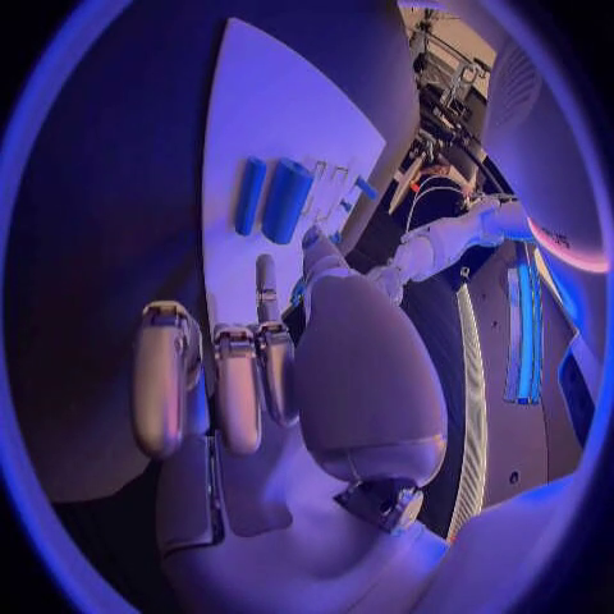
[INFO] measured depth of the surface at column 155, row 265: 0.092m
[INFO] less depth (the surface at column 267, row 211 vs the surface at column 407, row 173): The surface at column 267, row 211
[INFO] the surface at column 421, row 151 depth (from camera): 1.023m
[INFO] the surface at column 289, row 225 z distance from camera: 0.156m
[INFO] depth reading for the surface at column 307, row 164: 0.162m
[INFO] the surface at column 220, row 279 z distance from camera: 0.168m
